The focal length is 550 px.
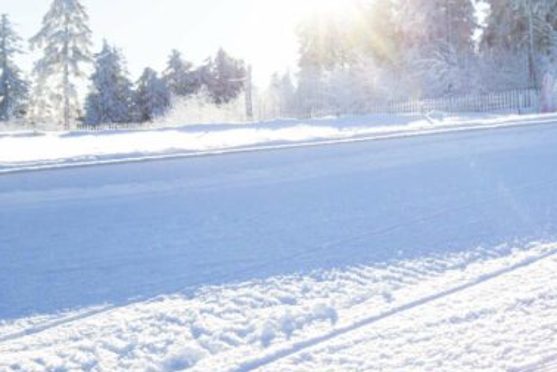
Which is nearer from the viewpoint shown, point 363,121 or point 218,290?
point 218,290

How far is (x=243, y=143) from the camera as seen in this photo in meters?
8.80

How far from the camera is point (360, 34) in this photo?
1339 inches

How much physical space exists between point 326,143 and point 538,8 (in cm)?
1958

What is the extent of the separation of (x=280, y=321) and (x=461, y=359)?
108cm

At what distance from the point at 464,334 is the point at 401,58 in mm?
27190

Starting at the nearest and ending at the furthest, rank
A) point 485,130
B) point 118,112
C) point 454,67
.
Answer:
1. point 485,130
2. point 454,67
3. point 118,112

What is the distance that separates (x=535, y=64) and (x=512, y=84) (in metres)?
1.42

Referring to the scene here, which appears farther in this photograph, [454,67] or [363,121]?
[454,67]

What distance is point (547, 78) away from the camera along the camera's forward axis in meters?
17.7

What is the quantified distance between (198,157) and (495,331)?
4787 mm

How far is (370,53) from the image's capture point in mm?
31471

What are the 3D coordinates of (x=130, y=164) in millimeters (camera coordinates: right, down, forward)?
(-1624, -269, 6750)

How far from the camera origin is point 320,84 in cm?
2586

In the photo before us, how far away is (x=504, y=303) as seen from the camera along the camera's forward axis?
298 cm

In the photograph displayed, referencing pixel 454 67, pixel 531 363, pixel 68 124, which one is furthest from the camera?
pixel 68 124

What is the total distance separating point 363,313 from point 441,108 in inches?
723

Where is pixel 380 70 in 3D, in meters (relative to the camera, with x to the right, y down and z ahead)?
(4.88, -5.51, 25.49)

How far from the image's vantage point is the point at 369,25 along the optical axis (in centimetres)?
3374

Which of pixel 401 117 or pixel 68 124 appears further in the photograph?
pixel 68 124

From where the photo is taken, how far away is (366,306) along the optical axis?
3.25 metres

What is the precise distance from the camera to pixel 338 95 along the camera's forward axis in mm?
25005

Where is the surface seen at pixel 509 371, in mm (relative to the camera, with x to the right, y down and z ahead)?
(983, 789, 2275)
